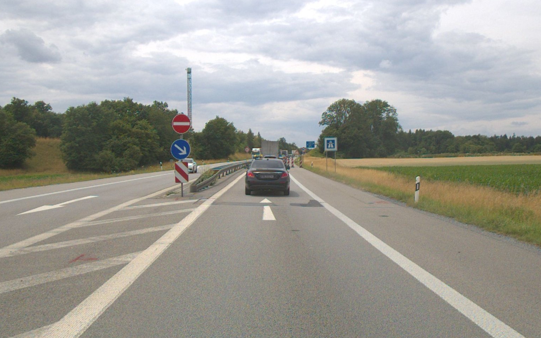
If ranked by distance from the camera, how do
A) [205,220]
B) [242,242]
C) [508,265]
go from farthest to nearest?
[205,220] > [242,242] > [508,265]

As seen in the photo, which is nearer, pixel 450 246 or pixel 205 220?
pixel 450 246

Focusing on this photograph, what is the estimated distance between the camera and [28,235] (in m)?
10.9

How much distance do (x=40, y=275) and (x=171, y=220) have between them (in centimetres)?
653

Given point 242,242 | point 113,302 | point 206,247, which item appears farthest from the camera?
point 242,242

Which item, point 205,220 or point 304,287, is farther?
point 205,220

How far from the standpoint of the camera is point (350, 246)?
10109 mm

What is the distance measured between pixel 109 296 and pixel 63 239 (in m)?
4.69

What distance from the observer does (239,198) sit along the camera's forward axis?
21567mm

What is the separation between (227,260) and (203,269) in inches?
29.6

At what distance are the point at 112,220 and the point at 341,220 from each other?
5657 millimetres

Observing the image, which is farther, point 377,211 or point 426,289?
point 377,211

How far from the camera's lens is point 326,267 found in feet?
26.7

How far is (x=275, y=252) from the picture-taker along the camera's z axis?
9375 mm

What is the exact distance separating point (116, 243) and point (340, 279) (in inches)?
181

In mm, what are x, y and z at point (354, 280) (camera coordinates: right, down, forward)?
(1066, 1357, 7287)

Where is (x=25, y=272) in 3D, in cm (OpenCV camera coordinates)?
(-314, 127, 736)

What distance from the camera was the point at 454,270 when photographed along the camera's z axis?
8073 mm

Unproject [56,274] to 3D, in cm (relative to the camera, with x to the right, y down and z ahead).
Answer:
(-276, 129, 739)

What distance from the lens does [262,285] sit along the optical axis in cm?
687

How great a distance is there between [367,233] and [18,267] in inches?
269

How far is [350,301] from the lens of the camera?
617 centimetres

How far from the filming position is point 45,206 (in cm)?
1701
